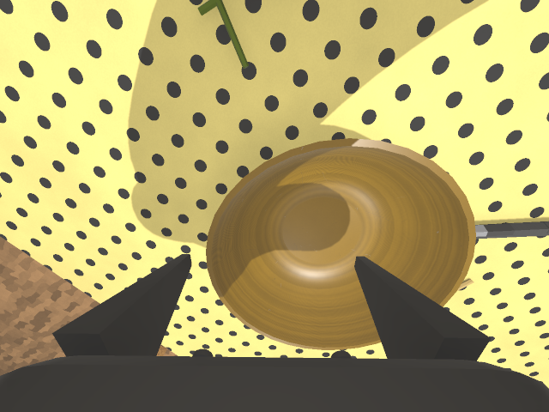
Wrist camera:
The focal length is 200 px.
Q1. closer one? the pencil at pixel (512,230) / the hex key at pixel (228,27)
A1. The hex key

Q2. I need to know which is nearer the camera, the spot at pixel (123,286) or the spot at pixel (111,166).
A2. The spot at pixel (111,166)

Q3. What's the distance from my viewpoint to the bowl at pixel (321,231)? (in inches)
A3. About 5.8 in

